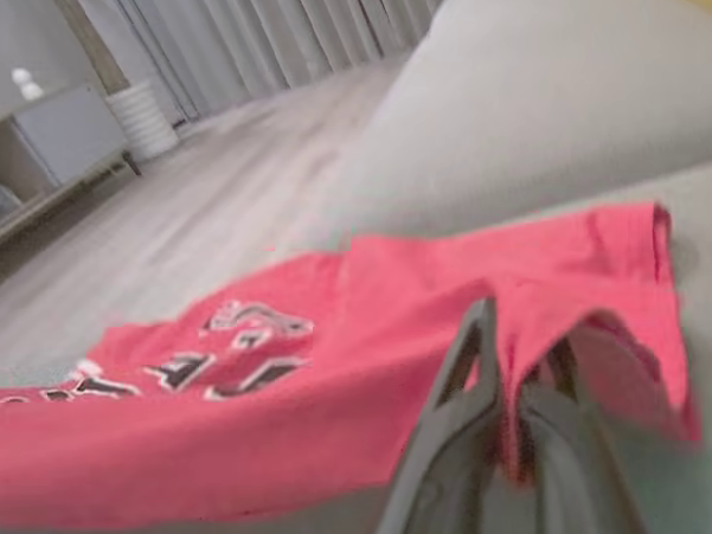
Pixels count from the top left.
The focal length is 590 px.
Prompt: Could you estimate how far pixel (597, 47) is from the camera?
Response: Around 27.4 inches.

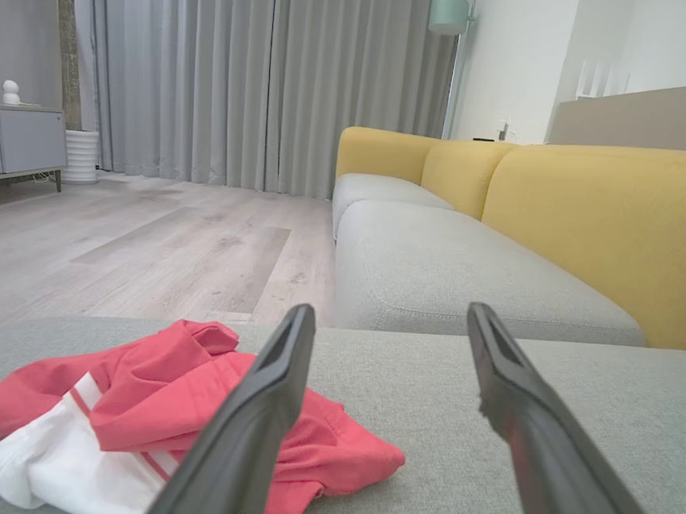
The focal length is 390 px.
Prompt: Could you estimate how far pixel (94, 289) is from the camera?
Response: Around 53.0 inches.

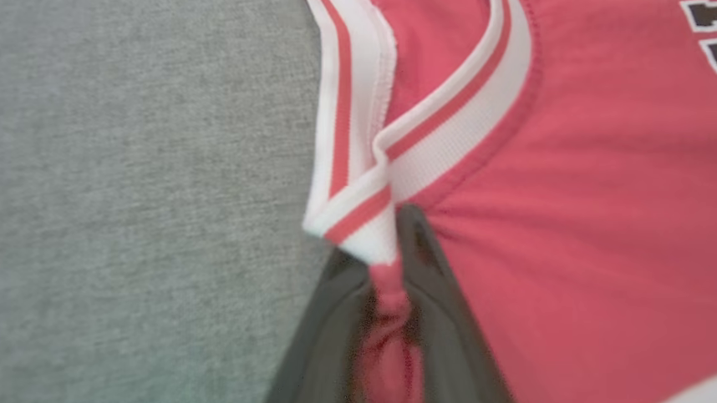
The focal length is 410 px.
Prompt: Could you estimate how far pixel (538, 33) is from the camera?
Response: Around 4.7 inches.

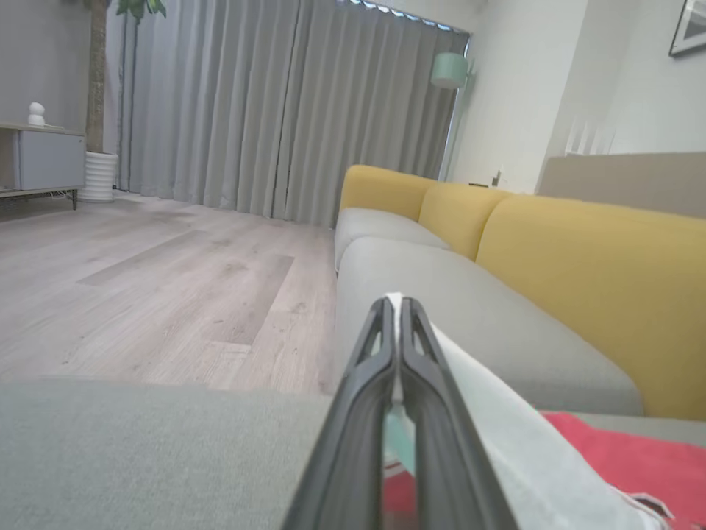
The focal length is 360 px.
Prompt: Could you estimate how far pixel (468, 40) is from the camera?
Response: Around 129.9 inches.

